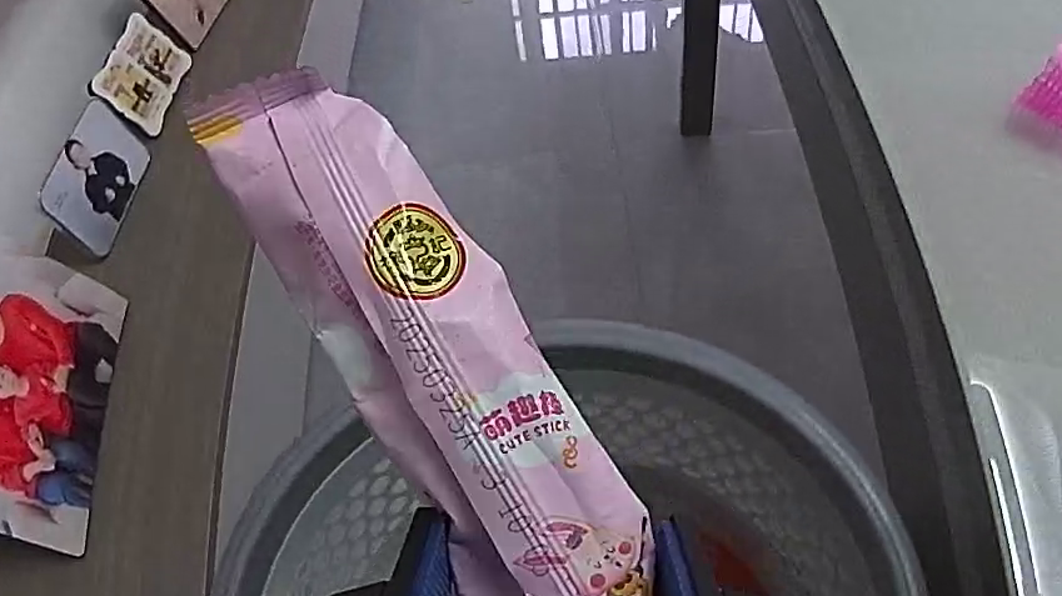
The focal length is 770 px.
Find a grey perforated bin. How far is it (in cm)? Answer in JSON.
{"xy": [353, 490], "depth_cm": 30.8}
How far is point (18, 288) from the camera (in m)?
0.627
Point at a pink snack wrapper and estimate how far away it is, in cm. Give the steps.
Position in the image: (427, 379)
Edges: (390, 454), (551, 368)
Apparent size = √((551 - 390)² + (454 - 368)²) = 183 px
True size ≈ 2.8 cm
Depth = focal length · true size / apparent size = 770 · 2.8 / 183 = 11.8 cm
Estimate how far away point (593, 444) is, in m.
0.115
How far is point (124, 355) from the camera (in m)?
0.715
